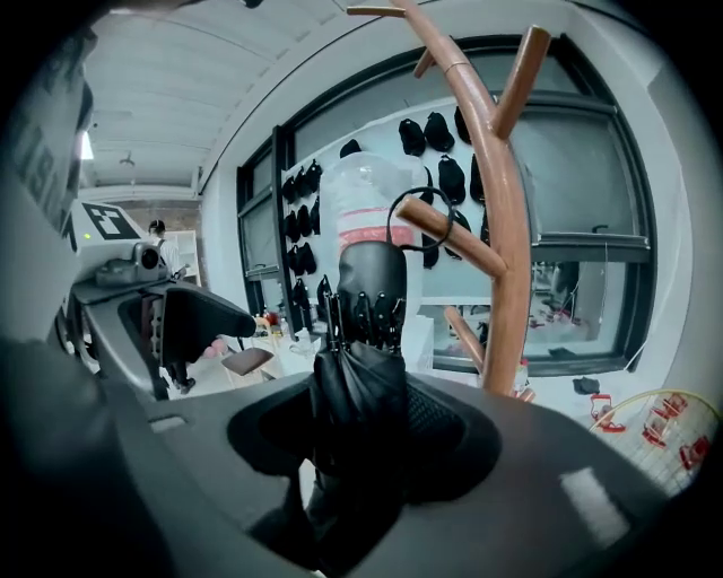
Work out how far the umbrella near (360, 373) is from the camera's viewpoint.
72 mm.
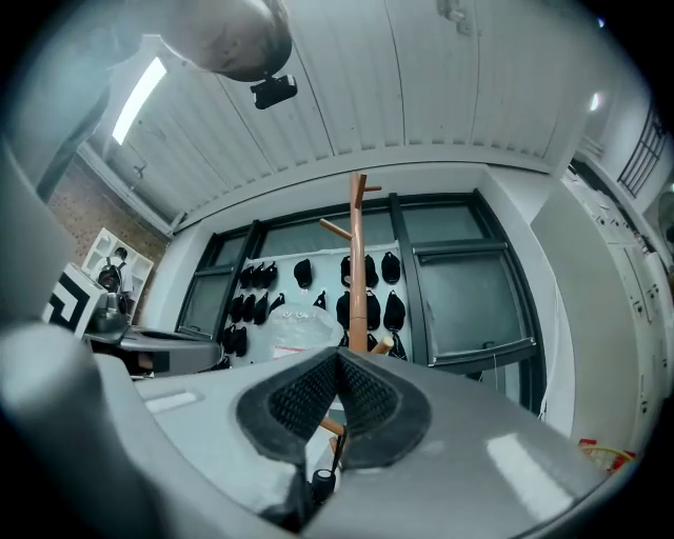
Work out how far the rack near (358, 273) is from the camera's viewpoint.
320 mm.
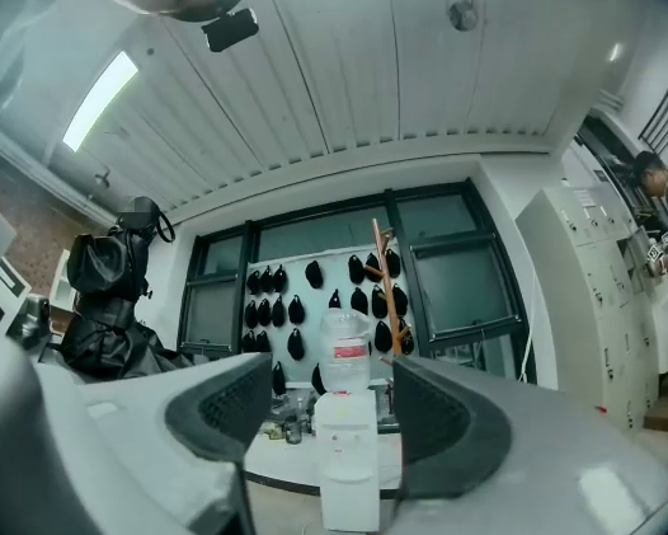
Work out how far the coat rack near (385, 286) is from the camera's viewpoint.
814 mm.
